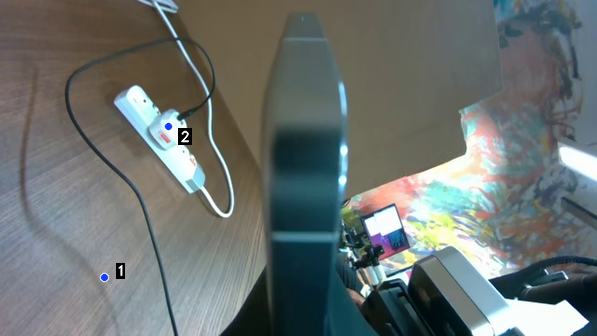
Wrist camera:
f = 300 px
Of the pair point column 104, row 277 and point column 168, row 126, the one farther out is point column 168, row 126.
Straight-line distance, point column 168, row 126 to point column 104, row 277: 23 cm.
